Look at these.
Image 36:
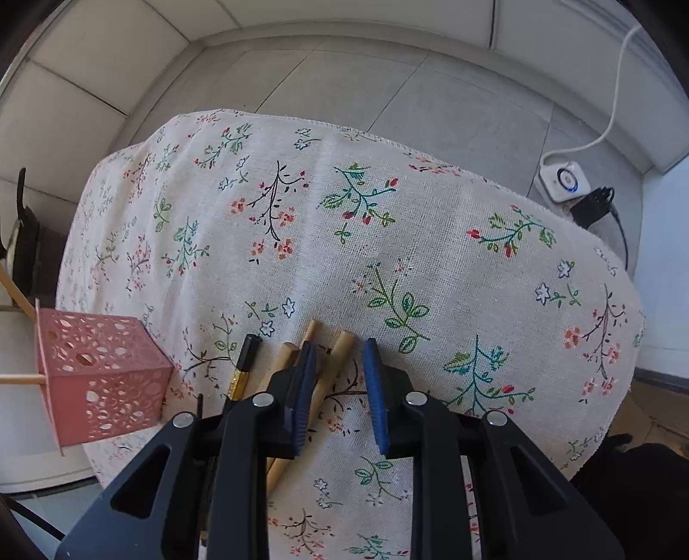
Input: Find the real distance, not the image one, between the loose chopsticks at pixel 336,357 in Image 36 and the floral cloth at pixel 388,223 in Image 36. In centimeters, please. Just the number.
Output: 7.0
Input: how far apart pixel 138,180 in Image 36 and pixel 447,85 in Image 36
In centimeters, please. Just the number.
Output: 55.3
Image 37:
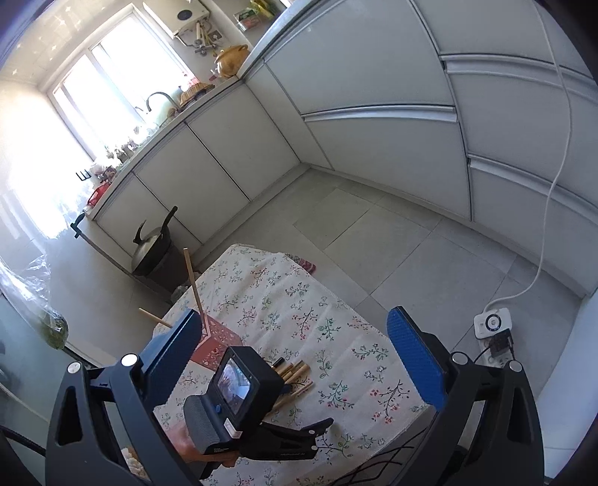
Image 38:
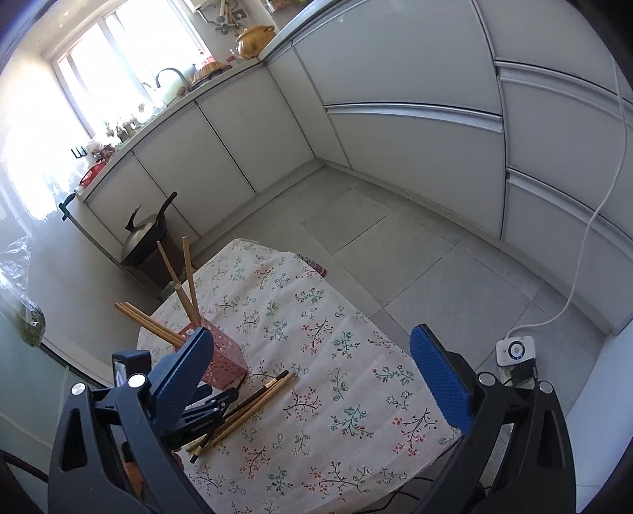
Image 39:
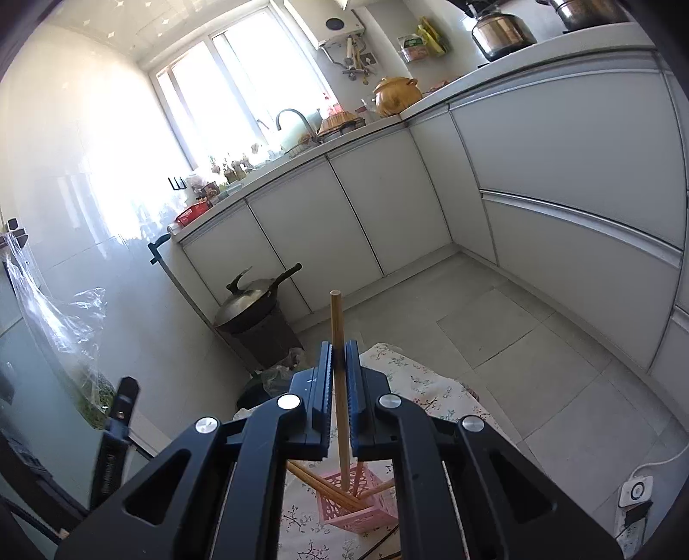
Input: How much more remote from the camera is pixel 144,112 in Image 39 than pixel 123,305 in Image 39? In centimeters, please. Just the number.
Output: 45.3
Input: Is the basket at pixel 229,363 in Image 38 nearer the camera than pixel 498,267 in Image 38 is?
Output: Yes
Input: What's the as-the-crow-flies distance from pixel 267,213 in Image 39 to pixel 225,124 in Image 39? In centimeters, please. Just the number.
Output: 100.1
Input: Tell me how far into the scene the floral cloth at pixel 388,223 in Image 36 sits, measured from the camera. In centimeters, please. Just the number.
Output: 12.6
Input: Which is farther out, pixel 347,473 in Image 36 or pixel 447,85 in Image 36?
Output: pixel 447,85 in Image 36
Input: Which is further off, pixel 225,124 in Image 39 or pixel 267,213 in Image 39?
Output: pixel 225,124 in Image 39
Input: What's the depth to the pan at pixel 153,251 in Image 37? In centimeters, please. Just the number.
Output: 97.8
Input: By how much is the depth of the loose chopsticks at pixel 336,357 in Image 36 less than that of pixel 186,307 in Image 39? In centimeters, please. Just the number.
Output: 86.9
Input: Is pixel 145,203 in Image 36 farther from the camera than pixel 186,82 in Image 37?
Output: No
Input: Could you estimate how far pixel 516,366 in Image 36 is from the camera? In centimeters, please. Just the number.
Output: 10.2
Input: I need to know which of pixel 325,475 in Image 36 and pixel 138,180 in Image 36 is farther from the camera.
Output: pixel 138,180 in Image 36
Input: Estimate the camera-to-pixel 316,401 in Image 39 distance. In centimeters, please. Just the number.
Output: 8.3
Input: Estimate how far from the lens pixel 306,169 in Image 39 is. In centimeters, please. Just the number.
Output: 107.4
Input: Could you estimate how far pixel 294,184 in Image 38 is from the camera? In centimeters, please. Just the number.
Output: 140.8
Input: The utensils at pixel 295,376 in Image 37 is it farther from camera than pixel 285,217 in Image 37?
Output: No
